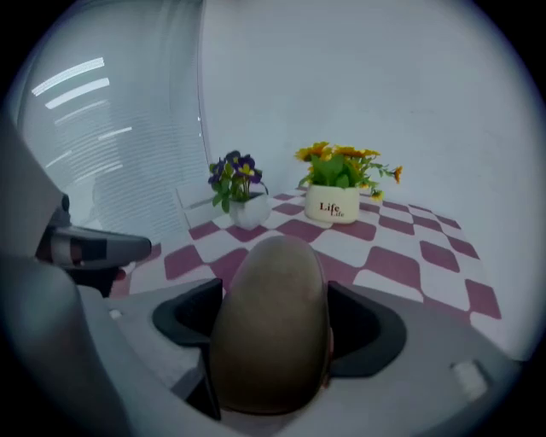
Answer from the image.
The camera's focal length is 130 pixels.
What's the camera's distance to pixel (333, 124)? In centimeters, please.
37.5 centimeters.
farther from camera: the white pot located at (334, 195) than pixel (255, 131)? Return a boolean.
False
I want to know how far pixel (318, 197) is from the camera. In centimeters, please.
24.7 centimeters.
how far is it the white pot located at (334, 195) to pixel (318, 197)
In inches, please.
1.3 inches.
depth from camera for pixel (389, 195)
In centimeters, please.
34.0 centimeters.
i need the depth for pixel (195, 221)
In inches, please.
23.2 inches.
